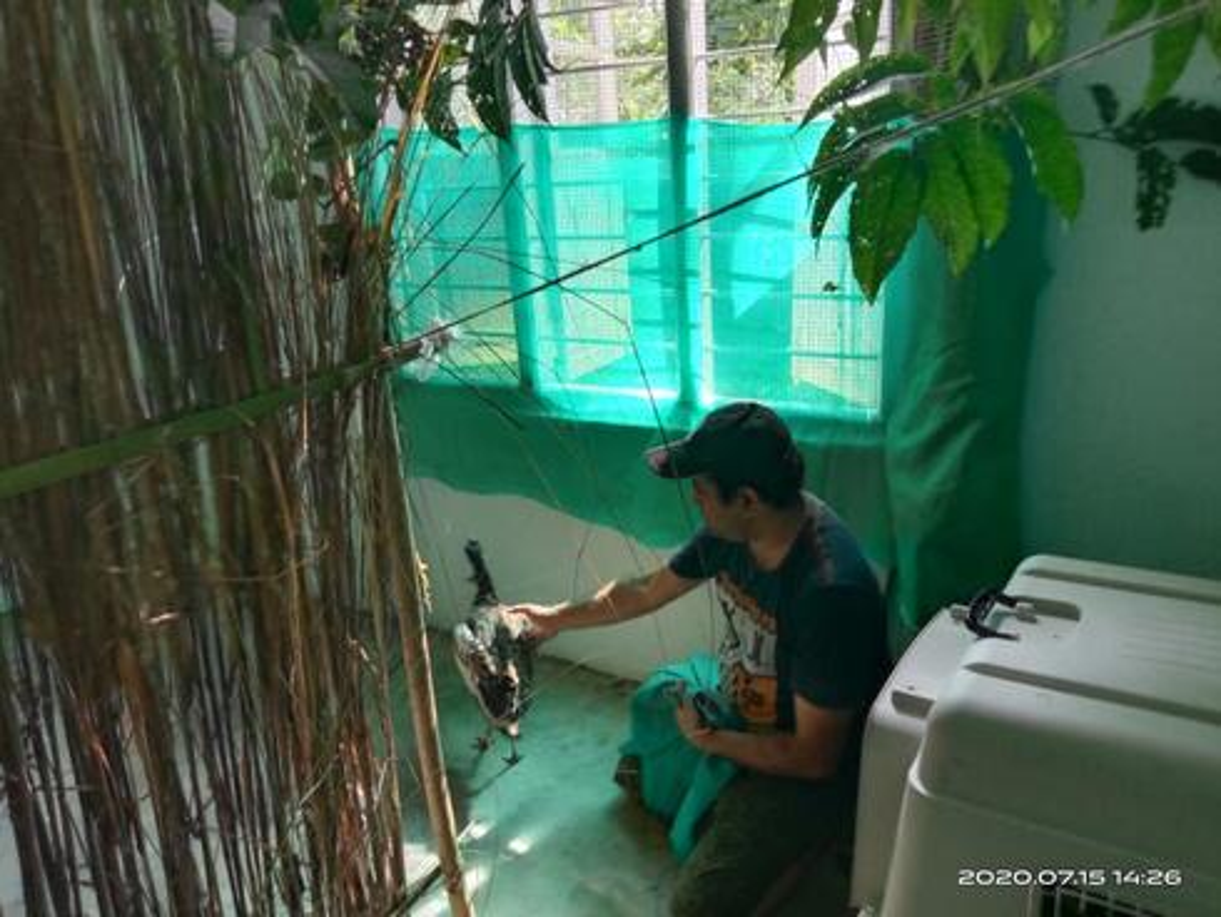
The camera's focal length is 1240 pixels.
Guess the length of the bird. (in cm) Return JSON.
=> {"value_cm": 51}
width of the bird? (in cm) Return JSON.
=> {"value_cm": 18}
Would the dark t-shirt at (x=796, y=621) go between two walls 100 cm apart? Return JSON.
=> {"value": true}
Compute the depth of the dark t-shirt at (x=796, y=621) in camera coordinates. (in cm) Return JSON.
=> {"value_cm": 283}
Distance of the green cloth at (x=960, y=412) from the lens? (in cm) Return JSON.
=> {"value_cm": 294}
